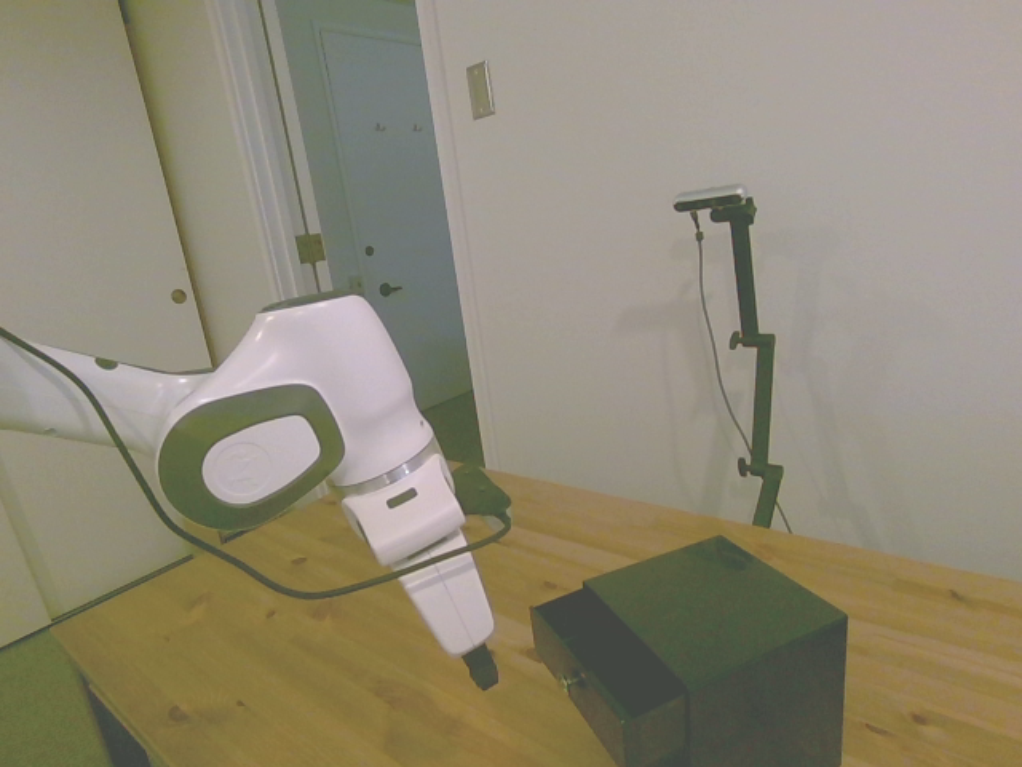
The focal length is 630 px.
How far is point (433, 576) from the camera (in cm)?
40.6
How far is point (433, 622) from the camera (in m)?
0.406
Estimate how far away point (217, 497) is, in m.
0.375
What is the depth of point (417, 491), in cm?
43.1
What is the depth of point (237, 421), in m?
0.373
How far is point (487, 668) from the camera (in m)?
0.507
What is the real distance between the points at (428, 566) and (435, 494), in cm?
4.7
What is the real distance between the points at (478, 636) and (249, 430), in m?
0.199
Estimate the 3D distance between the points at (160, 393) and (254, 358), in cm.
12.0
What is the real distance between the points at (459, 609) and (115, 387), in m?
0.291
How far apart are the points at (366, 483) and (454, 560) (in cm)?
8.3
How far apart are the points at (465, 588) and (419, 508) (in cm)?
6.0
